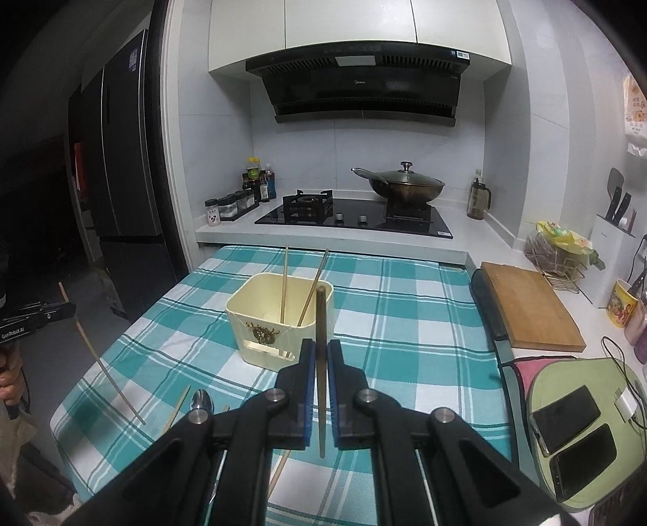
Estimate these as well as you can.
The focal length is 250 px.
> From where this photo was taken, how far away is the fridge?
801 mm
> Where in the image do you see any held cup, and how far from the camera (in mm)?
no held cup visible
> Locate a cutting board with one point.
(530, 307)
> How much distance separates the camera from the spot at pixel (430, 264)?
725 mm
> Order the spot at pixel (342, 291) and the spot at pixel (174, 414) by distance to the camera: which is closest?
the spot at pixel (174, 414)
